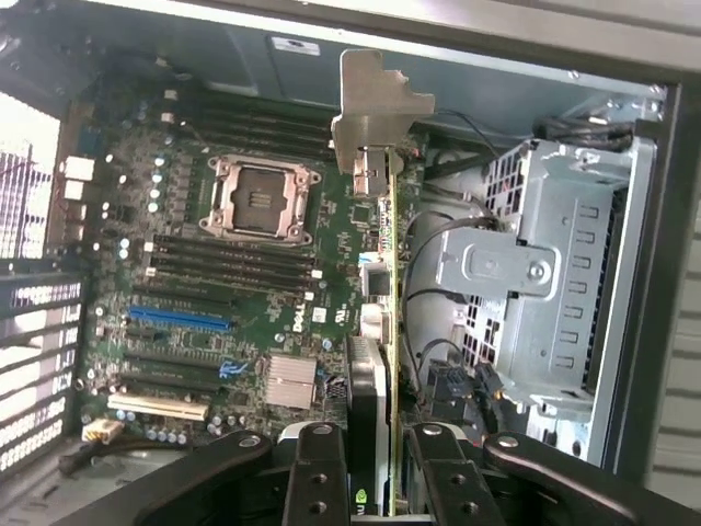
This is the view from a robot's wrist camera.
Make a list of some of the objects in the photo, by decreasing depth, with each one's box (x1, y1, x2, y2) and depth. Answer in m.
- black cable: [423, 183, 493, 216]; 0.411 m
- black cable: [424, 151, 493, 180]; 0.407 m
- green computer motherboard: [73, 76, 380, 444]; 0.393 m
- black cable: [418, 338, 462, 373]; 0.388 m
- black cable: [400, 217, 498, 399]; 0.334 m
- black cable: [58, 436, 193, 476]; 0.330 m
- black cable: [462, 397, 489, 437]; 0.320 m
- black cable: [474, 389, 508, 434]; 0.316 m
- black cable: [533, 117, 634, 151]; 0.297 m

